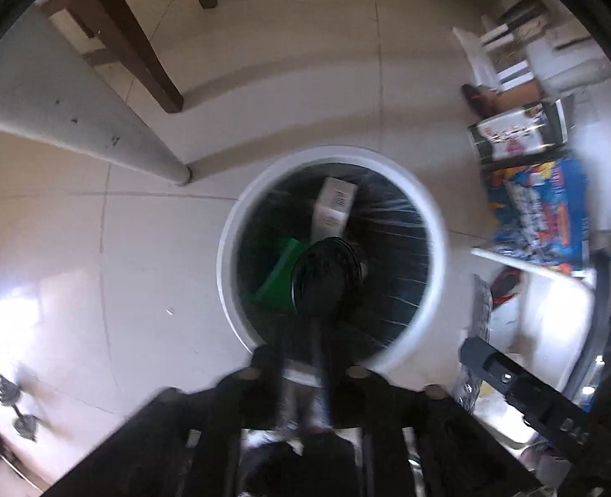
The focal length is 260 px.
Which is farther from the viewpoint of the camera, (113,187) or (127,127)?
(113,187)

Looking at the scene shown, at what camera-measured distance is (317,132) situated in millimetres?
486

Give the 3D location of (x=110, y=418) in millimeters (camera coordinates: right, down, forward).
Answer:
(-563, 488, 446)

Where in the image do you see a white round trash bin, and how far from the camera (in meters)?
(432,240), 0.263 meters

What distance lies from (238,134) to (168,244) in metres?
0.259

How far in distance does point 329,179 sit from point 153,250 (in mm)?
382

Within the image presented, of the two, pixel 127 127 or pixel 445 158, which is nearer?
pixel 127 127

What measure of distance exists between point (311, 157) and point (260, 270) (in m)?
0.136

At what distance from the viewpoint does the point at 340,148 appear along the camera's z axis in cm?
23.1

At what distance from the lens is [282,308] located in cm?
30.7

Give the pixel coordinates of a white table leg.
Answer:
(87, 128)

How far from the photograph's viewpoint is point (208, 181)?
18.02 inches

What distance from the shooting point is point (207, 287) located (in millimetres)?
474

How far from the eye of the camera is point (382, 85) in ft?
1.641

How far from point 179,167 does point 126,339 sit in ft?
1.318

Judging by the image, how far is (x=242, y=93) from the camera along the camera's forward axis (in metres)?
0.452

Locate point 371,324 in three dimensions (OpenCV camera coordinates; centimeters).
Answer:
(8.8, 9.9, 32.0)

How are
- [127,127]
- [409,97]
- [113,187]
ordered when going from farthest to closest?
[409,97]
[113,187]
[127,127]

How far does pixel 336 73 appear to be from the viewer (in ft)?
1.576
